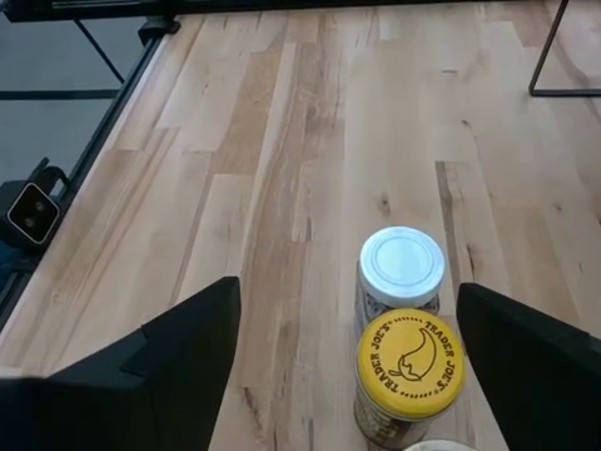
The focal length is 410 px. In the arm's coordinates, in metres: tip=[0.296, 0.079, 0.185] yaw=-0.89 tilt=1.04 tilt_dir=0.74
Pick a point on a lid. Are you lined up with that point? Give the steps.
Lid: pixel (410, 358)
Going straight down, the gripper lands at: (360, 444)
Error right in the image ≈ 0.024 m
Error up in the image ≈ 0.014 m
Image right, in the arm's axes = (cos(yaw), sin(yaw)) = (cos(-0.89), sin(-0.89)) = (0.629, -0.777)
Image up, in the arm's axes = (-sin(yaw), cos(yaw)) = (0.777, 0.629)
Move = error right × image right + error up × image up = 0.024 × (0.629, -0.777) + 0.014 × (0.777, 0.629) = (0.026, -0.010) m
Goal = tip + move = (0.296, 0.079) + (0.026, -0.010) = (0.322, 0.069) m
Distance to move = √(0.026² + (-0.010)²) = 0.028 m
Lined up (within 0.02 m)? 0.028 ≥ 0.02, so no
